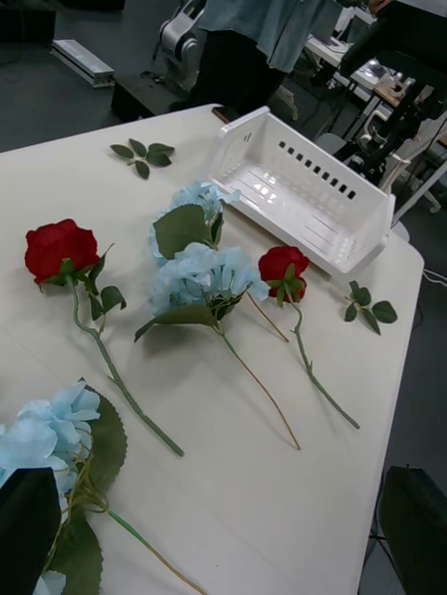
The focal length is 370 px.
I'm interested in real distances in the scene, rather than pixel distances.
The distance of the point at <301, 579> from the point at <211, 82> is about 1480 millimeters.
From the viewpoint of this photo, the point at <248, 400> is 471 millimeters away.
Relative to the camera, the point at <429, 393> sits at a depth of 1855 millimeters.
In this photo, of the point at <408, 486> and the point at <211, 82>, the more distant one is the point at <211, 82>.
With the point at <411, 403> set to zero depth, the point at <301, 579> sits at -1397 millimeters.
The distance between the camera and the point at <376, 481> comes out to 476 millimeters.
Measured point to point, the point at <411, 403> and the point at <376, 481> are 1498 millimeters apart.
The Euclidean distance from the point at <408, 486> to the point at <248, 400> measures 389 millimeters.
